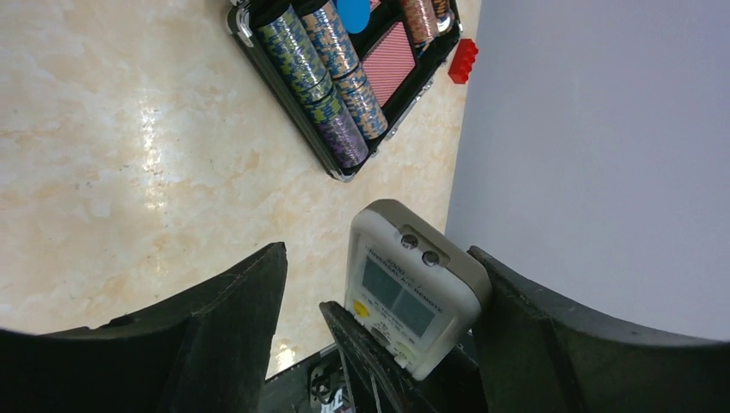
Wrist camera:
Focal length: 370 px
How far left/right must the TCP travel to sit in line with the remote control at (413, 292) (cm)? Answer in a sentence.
The sideways correction needed to align the end effector with the remote control at (413, 292) is 1.3 centimetres to the right.

